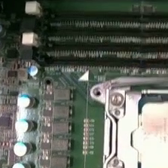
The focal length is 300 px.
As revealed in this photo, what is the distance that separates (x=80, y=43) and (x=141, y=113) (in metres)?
0.060

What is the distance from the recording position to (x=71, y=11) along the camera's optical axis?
0.201 m

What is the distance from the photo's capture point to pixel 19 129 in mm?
187

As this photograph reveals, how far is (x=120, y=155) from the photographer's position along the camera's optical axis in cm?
17.8

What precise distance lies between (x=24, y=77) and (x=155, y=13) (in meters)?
0.095

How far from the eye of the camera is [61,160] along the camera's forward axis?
0.597 feet

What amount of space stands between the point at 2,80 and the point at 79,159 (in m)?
0.072

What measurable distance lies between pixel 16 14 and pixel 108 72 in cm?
7.5

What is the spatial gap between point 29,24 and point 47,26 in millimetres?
12

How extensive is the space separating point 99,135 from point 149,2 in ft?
0.310

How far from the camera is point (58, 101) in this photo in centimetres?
19.1

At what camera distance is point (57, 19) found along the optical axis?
0.656ft

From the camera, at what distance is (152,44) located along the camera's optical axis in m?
0.191

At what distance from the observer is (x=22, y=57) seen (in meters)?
0.186

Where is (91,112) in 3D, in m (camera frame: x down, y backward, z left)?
(0.018, -0.191, -0.005)

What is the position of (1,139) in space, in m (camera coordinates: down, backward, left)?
(0.035, -0.196, 0.052)

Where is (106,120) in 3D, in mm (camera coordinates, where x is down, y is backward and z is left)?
(22, -186, -14)

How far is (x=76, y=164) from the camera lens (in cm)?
18.7
